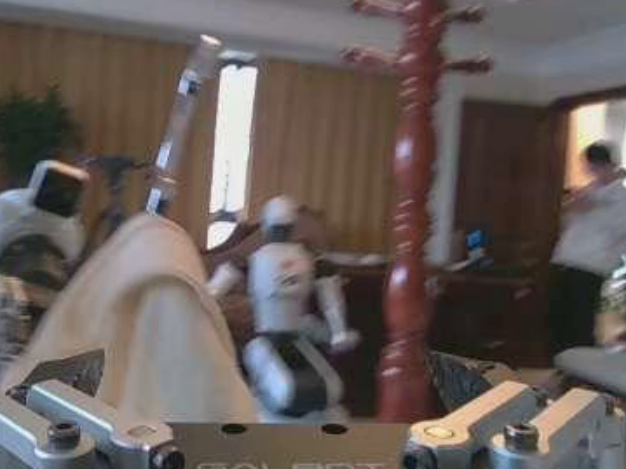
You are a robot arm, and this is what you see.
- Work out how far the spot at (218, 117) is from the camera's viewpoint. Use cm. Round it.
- Roughly 544 cm from the viewpoint.
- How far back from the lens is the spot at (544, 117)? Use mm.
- Depth: 5462 mm.
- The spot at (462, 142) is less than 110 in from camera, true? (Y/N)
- N
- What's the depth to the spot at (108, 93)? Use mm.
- That's 4971 mm.
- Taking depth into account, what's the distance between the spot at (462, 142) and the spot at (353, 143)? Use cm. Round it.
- Somewhere around 96 cm.
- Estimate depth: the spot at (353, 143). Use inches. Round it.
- I'd say 229 in.
